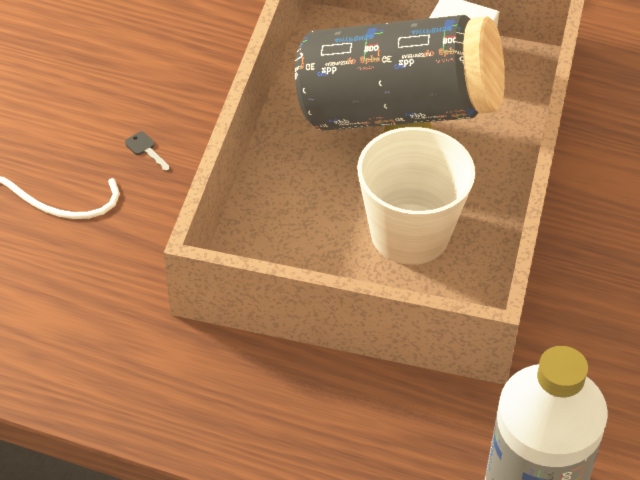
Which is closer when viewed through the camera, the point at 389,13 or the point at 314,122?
the point at 314,122

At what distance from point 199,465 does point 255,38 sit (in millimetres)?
369

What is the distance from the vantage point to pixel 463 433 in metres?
1.076

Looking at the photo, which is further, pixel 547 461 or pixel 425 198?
pixel 425 198

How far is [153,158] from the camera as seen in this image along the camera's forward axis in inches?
48.87

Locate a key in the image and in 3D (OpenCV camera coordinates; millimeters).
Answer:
(145, 147), at (-146, -77, 1247)

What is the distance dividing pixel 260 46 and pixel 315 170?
0.111m

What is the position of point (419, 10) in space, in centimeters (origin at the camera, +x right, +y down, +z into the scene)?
(8.9, -20.6, 134.0)

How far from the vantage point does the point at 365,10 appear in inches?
53.39

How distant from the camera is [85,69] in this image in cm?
131.0

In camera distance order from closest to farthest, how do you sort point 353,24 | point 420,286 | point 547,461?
point 547,461 < point 420,286 < point 353,24

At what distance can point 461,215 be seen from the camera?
1204 millimetres

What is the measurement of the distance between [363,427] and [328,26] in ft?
1.387

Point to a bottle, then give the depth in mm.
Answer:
[548, 421], 935 mm

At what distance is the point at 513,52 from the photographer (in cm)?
132.6

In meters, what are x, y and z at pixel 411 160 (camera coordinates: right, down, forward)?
(0.072, -0.063, 1.177)

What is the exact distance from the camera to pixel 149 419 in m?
1.081

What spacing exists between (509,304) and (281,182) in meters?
0.253

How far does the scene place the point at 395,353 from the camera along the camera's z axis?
1.107 meters
